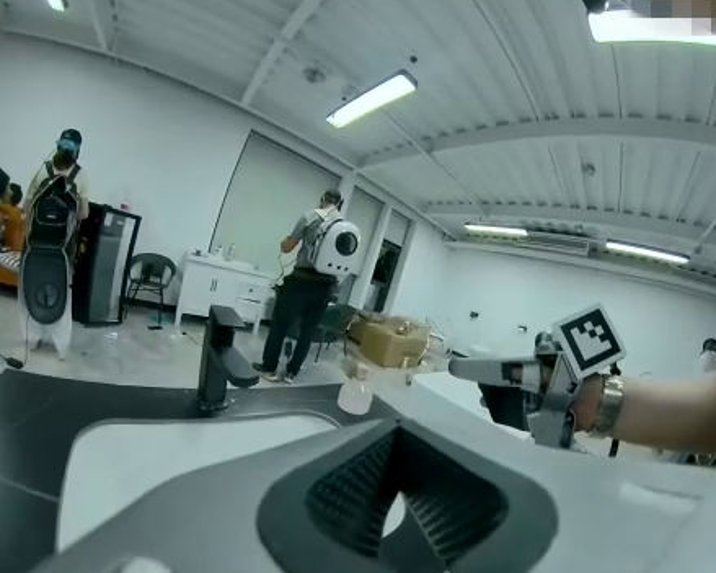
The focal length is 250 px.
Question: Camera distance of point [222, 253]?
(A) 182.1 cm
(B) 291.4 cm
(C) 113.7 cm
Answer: B

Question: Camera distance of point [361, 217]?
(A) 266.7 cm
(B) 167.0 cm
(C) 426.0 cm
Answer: C

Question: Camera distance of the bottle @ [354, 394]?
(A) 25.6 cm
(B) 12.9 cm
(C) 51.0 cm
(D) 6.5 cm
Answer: C

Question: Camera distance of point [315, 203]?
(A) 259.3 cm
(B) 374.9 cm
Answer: B

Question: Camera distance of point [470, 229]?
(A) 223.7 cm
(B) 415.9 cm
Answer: B

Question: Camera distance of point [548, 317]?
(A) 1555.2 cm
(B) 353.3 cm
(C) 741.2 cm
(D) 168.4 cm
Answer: B

